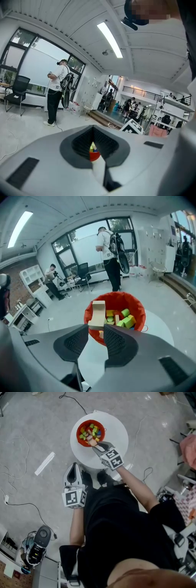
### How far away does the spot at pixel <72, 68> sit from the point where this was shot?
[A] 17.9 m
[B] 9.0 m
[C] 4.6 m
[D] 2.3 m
D

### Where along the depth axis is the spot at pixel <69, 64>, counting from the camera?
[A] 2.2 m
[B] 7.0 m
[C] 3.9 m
A

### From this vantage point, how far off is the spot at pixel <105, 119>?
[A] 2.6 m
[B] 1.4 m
A

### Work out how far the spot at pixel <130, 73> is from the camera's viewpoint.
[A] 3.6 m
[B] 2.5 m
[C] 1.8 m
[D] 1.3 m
B

